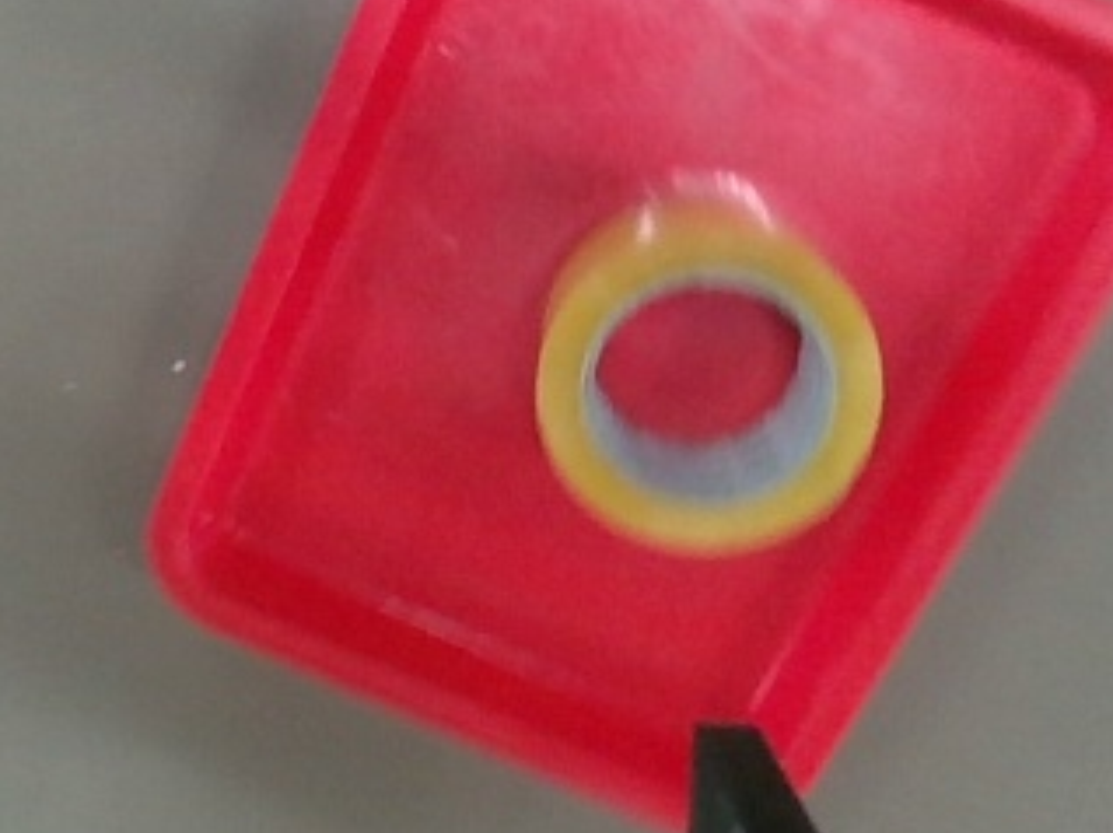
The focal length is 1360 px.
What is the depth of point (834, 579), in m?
0.503
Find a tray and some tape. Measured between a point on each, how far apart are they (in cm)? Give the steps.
Tray: at (386, 117), depth ≈ 47.9 cm
Tape: at (708, 372), depth ≈ 49.3 cm
Difference across the image ≈ 14.8 cm
Depth difference = 49.3 − 47.9 = 1.4 cm
Straight-line distance = √(difference across the image² + depth difference²) = √(14.8² + 1.4²) = 14.9 cm
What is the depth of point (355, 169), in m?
0.476
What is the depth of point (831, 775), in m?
0.529
